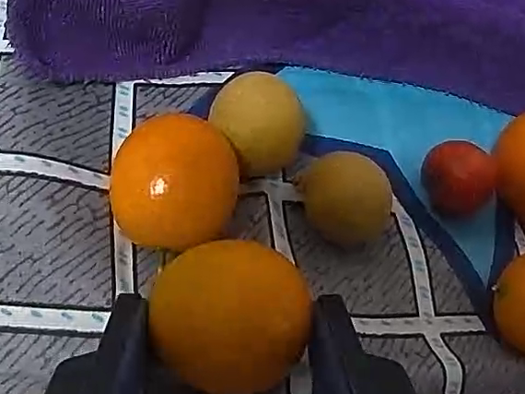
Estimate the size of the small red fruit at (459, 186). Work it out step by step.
Real span ≈ 2.3 cm
Opposite edges: (459, 140), (459, 217)
Span in pixels = 217 - 140 = 77 px
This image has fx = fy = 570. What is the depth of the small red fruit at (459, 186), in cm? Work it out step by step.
Distance = focal length × real span / span in pixels = 570 × 2.3 / 77 = 17.0 cm
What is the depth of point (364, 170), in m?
0.146
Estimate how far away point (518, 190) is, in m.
0.162
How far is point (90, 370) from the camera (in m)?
0.088
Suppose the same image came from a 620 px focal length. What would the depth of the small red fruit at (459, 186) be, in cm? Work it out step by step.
Distance = focal length × real span / span in pixels = 620 × 2.3 / 77 = 18.5 cm
